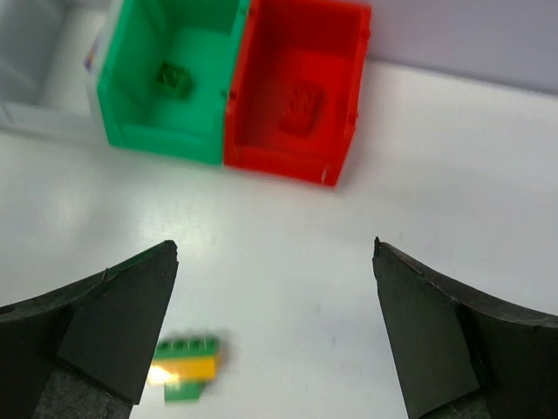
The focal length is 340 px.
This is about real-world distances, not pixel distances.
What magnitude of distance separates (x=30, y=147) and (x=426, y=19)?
452 mm

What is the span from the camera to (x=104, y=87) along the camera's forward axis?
0.314m

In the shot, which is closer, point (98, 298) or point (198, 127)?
point (98, 298)

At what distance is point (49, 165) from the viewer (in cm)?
38.0

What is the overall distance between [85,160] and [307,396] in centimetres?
35.2

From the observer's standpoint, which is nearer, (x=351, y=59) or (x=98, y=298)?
(x=98, y=298)

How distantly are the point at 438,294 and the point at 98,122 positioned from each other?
1.170 ft

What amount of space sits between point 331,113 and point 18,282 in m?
0.387

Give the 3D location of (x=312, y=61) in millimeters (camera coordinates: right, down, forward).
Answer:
(32, -175, 409)

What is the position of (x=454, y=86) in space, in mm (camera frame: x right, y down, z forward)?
(206, -148, 415)

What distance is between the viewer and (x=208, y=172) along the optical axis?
0.385 meters

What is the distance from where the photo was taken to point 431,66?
0.414 meters

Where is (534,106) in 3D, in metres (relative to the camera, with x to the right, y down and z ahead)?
(0.303, -0.123, 0.413)

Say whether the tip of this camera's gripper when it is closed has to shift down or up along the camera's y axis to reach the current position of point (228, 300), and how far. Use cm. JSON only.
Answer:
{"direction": "down", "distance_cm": 8.0}

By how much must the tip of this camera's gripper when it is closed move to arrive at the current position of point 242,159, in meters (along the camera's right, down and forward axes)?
(-0.039, -0.068, 0.200)

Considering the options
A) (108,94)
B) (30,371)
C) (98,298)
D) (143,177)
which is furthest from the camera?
(143,177)

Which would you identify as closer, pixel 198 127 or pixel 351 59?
pixel 351 59

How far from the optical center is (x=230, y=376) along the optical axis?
35.1cm

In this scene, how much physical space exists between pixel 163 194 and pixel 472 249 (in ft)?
1.149

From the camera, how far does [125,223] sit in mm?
373

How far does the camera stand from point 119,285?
10.0cm

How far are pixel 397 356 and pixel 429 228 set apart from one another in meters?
0.293

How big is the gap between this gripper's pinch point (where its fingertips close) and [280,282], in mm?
227

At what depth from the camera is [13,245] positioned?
0.365m

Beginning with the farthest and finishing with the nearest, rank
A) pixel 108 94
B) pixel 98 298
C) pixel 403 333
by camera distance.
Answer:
pixel 108 94 → pixel 403 333 → pixel 98 298

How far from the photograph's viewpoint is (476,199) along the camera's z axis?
390 millimetres

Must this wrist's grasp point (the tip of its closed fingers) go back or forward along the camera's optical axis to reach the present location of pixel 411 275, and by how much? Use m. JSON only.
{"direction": "back", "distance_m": 0.045}
